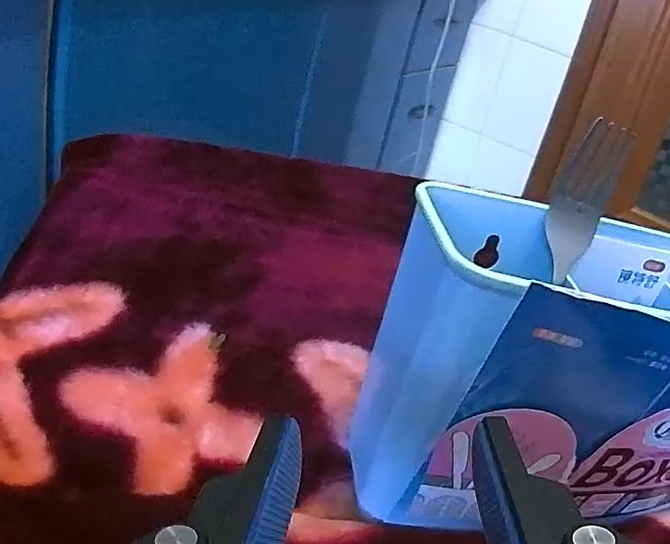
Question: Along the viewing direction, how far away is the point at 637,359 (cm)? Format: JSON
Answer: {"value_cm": 15.3}

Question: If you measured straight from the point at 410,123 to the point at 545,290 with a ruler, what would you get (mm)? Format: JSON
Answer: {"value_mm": 1275}

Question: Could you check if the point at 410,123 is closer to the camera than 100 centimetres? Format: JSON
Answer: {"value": false}

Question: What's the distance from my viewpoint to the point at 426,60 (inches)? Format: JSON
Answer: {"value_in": 49.9}

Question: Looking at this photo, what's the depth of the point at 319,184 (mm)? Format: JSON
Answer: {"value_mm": 442}

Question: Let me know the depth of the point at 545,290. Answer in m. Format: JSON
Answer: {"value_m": 0.142}

